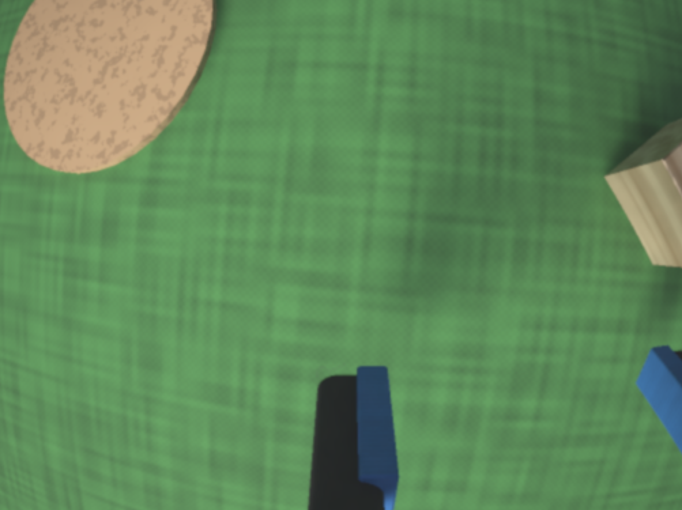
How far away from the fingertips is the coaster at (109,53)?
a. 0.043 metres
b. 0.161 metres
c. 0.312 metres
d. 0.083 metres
b
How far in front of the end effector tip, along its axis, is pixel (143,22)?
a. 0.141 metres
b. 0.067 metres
b
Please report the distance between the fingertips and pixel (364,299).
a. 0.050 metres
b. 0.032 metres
a
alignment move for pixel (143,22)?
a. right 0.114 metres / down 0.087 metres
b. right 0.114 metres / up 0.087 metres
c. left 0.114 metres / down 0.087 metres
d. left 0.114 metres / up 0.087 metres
d
